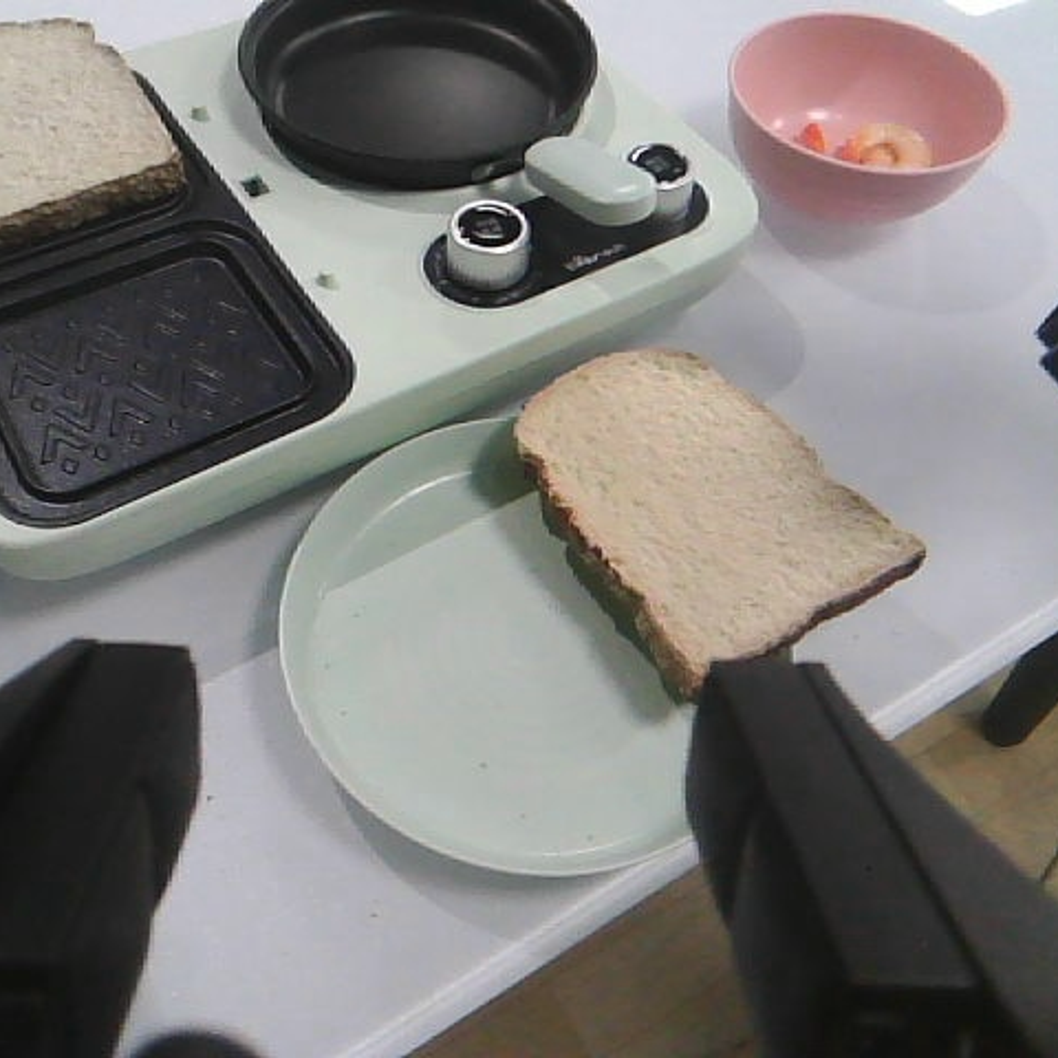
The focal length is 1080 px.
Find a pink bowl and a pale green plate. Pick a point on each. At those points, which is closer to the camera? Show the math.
Pink bowl: pixel (838, 71), depth ≈ 57.7 cm
Pale green plate: pixel (466, 688), depth ≈ 38.9 cm
Compare the depths: 38.9 < 57.7
Closer: pale green plate
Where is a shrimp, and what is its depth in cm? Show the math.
Pixel: (887, 144)
Edge pixels: (843, 144), (929, 144)
Span in pixels = 929 - 843 = 86 px
Physical span ≈ 4.4 cm
Depth = focal length × physical span / span in pixels = 1080 × 4.4 / 86 = 55.3 cm
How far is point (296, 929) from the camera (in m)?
0.34
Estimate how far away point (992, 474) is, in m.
0.46
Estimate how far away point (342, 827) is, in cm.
36.2
